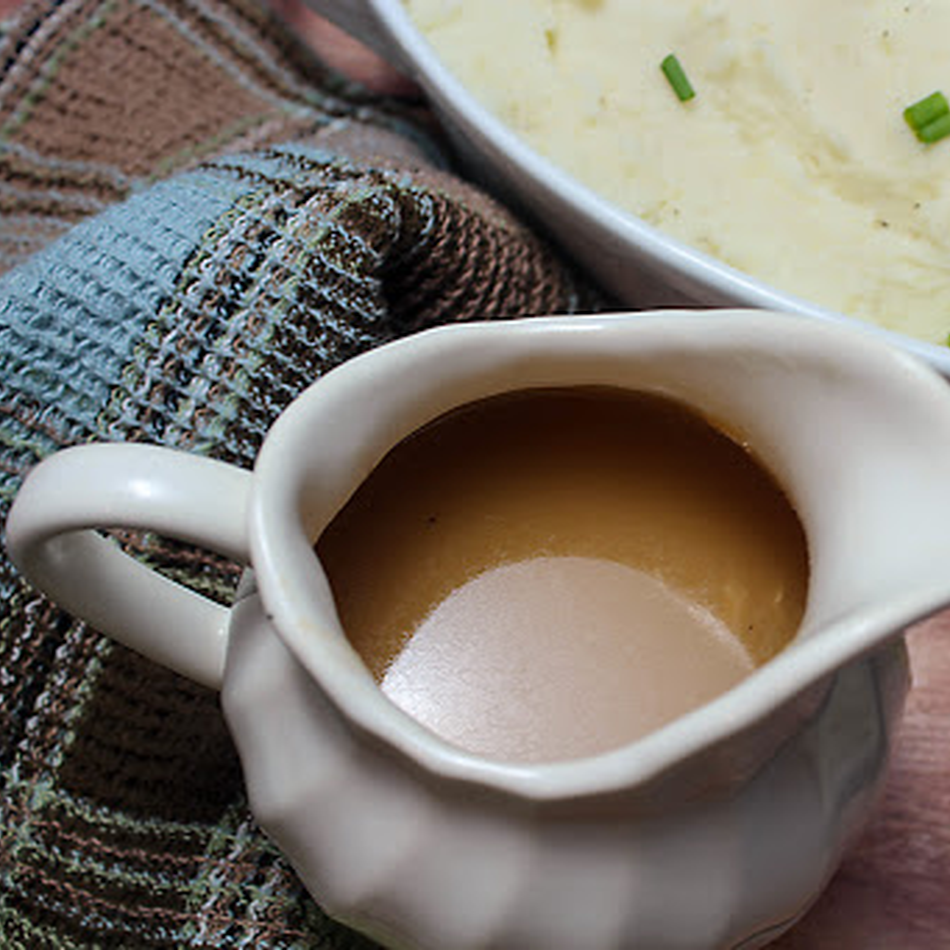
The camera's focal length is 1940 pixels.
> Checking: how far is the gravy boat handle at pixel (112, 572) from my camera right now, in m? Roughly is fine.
About 0.31m.
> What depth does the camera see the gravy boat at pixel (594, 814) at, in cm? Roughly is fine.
28cm from the camera.
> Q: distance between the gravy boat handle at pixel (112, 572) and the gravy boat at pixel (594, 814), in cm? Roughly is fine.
It comes to 9cm.
